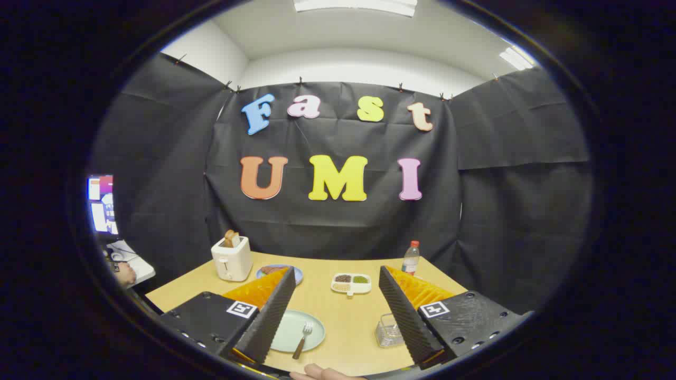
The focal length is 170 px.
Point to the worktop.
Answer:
[343, 322]

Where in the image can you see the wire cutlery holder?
[389,331]

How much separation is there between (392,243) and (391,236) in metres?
0.06

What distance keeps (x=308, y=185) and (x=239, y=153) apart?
54.6 cm

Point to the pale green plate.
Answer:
(296,329)

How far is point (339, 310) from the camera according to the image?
0.43 m

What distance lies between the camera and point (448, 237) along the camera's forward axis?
0.96m

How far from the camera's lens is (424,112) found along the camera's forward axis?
1025mm

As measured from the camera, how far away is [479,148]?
784mm

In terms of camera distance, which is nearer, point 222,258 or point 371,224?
point 222,258

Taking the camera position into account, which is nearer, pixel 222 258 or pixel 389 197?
pixel 222 258

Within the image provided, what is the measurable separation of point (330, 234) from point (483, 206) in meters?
0.98

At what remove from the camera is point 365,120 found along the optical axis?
1.03m

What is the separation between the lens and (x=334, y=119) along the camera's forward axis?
102.3 cm

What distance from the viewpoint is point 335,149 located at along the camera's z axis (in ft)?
3.35

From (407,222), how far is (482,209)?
1.701 feet

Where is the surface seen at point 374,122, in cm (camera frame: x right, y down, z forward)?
(21.5, -55.5, 104.1)

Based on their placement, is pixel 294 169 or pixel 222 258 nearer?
pixel 222 258

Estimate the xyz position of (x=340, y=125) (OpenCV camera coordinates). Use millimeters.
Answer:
(-13, -511, 1027)

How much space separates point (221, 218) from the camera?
915 millimetres
